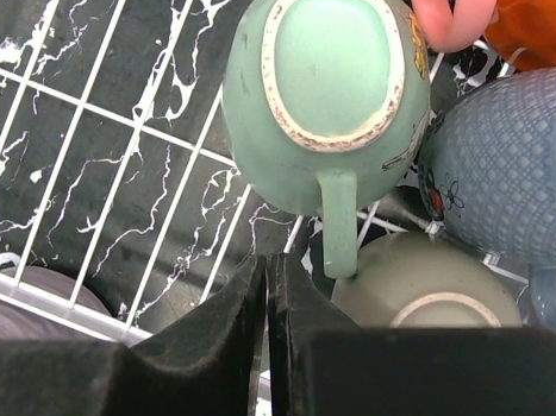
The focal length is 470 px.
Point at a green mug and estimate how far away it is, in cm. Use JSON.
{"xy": [326, 80], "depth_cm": 13.1}
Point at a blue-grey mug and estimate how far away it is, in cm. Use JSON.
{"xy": [547, 171], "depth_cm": 11.1}
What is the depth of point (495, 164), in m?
0.126
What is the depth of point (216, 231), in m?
0.246
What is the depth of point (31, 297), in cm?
20.1
